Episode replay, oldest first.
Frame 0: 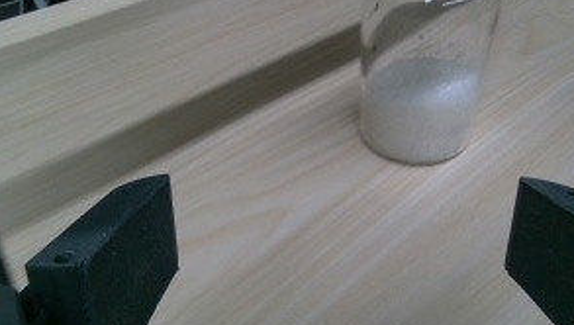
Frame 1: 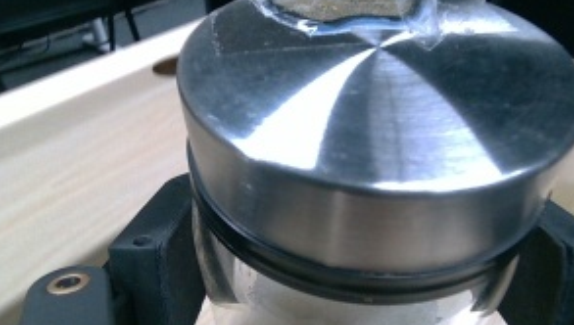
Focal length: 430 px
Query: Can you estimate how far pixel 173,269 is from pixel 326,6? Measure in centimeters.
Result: They're about 5.7 cm apart.
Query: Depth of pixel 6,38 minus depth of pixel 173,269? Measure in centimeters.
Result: 97.1 cm behind.
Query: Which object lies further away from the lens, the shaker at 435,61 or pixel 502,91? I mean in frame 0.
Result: Pixel 502,91 is deeper.
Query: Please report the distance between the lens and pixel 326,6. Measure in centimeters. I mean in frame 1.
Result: I'd say 8.2 cm.
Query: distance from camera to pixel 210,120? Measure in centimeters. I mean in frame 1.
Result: 6.1 cm or so.
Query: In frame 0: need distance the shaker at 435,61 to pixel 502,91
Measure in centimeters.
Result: It's about 11.5 cm.
